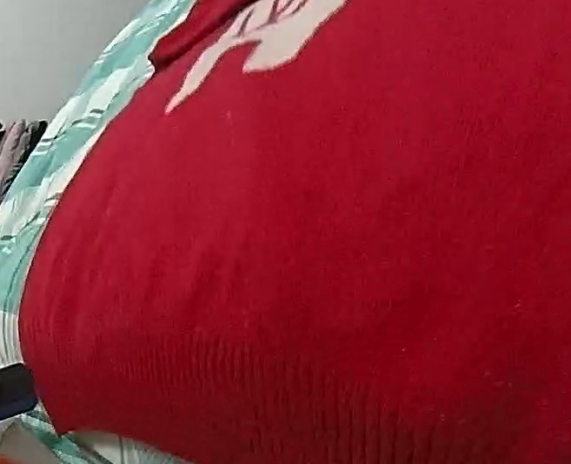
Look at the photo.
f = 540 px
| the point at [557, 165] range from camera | 0.111 m |
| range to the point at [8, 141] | 1.679 m |
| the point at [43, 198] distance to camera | 0.535 m |
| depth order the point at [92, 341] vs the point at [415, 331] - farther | the point at [92, 341] |
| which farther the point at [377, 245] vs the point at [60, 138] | the point at [60, 138] |
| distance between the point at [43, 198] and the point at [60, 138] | 0.215 m |
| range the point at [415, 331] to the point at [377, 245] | 0.025 m |
